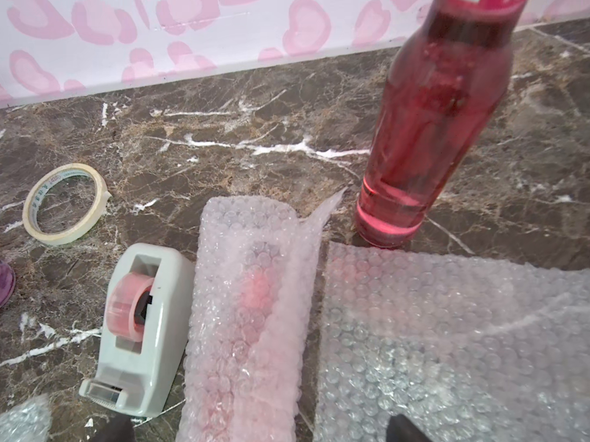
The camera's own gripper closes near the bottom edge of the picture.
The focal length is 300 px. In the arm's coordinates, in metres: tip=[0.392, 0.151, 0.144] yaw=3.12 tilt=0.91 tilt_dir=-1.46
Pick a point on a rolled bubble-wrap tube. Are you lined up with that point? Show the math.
Rolled bubble-wrap tube: at (244, 340)
Going straight down, the gripper lands at: (283, 421)
Error right in the picture: about -0.021 m
Error up in the picture: about 0.041 m
Picture right, in the arm's axes = (cos(yaw), sin(yaw)) = (cos(3.12), sin(3.12)) = (-1.000, 0.022)
Picture up, in the arm's axes = (-sin(yaw), cos(yaw)) = (-0.022, -1.000)
Move = error right * picture right + error up * picture up = -0.021 * (-1.000, 0.022) + 0.041 * (-0.022, -1.000) = (0.020, -0.041) m
New position = tip + move = (0.392, 0.151) + (0.020, -0.041) = (0.412, 0.110) m
Distance to move = sqrt(0.020^2 + (-0.041)^2) = 0.046 m
Lined up (within 0.02 m)? 0.046 >= 0.02, so no
